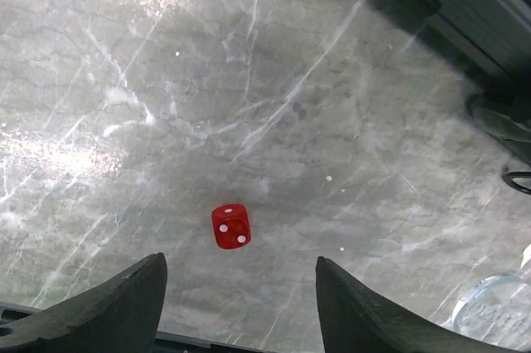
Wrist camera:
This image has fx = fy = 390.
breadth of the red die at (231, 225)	2cm
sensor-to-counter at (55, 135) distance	17cm
